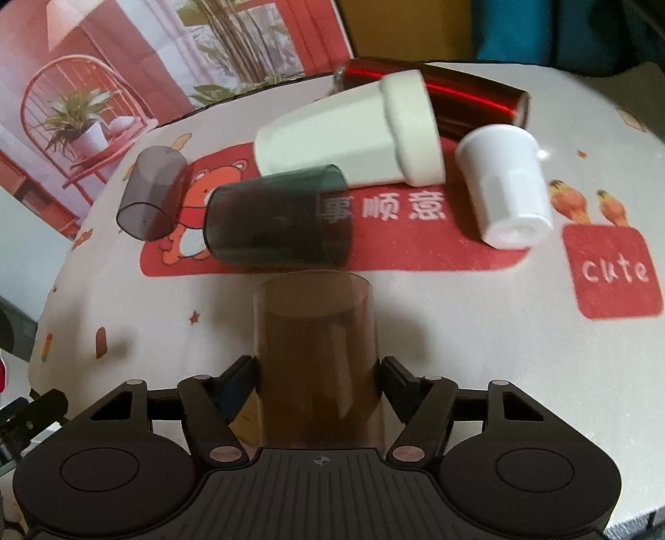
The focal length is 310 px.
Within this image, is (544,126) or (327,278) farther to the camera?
(544,126)

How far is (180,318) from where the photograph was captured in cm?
25.2

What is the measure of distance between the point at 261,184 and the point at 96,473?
19.1cm

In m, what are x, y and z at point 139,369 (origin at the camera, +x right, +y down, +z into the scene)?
(-0.167, 0.076, 0.242)

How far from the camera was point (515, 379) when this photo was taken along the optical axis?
0.507 feet

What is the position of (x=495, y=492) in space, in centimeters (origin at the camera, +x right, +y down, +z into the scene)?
(3.1, 3.7, 4.0)

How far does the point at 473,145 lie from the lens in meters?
0.17

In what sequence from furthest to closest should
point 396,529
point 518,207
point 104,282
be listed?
point 104,282
point 518,207
point 396,529

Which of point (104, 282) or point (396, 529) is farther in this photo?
point (104, 282)

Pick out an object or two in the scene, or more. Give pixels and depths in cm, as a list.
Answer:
- brown cup (316,353): 11.1 cm
- dark green cup (279,220): 19.0 cm
- white tumbler (349,137): 19.3 cm

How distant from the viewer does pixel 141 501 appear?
0.122 feet

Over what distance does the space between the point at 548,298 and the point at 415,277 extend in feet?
0.32

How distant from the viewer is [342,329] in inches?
4.49

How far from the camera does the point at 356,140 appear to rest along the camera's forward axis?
0.632 feet

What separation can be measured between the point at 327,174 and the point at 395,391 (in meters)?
0.14

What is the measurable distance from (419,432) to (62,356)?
43.0 cm

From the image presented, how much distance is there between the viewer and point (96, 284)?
324mm

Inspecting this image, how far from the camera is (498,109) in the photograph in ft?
0.61
